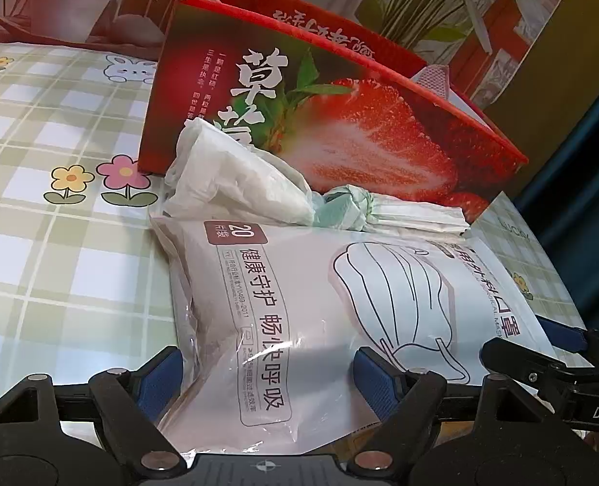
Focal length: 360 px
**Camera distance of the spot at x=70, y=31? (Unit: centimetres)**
37.1 cm

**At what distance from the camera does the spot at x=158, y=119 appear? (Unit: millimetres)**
203 mm

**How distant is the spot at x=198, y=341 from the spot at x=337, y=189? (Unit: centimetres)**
14.9 cm

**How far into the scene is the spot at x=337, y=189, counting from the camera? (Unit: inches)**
9.8 in

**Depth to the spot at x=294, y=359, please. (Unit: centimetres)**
13.5 cm

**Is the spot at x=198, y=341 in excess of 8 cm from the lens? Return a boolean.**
true

